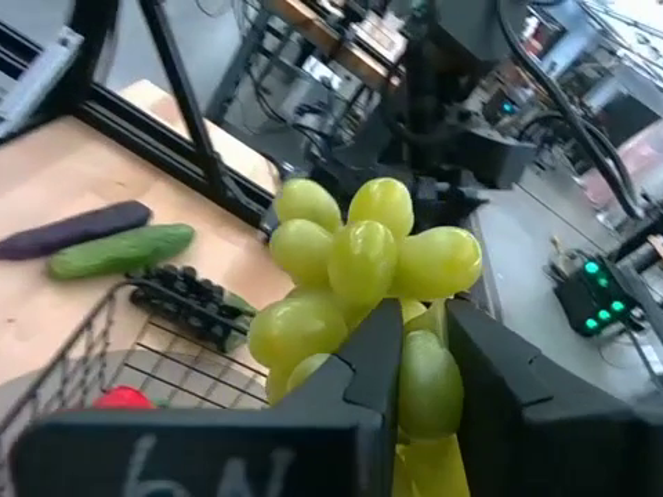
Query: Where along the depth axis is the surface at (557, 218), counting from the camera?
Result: 5.28 m
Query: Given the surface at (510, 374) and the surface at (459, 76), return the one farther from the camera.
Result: the surface at (459, 76)
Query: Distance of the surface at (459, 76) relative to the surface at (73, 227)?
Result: 0.40 m
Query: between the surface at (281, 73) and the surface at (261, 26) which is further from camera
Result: the surface at (281, 73)
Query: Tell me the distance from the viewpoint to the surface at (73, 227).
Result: 0.47 m
